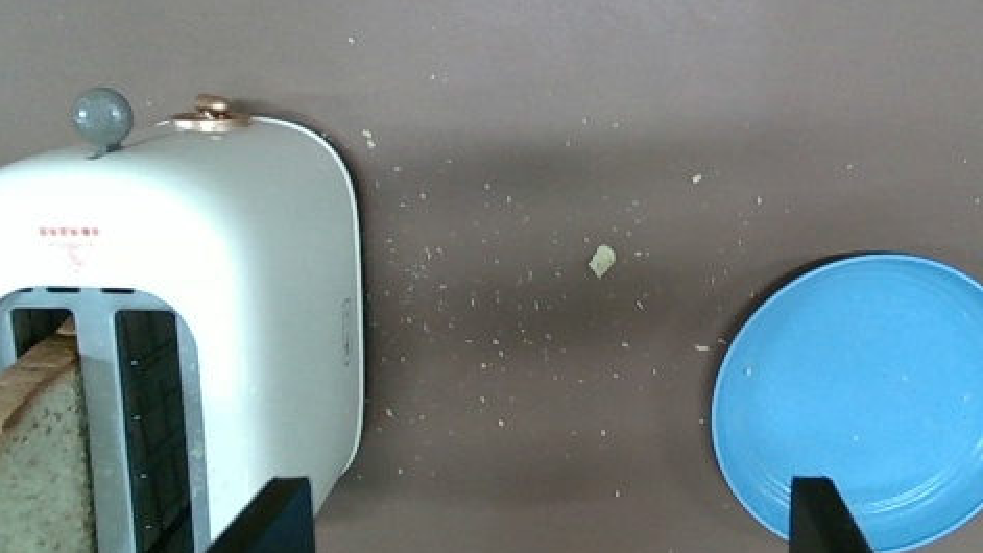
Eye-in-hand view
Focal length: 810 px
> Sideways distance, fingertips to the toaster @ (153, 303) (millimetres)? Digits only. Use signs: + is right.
-174
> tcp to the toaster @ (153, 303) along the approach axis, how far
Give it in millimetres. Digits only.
163
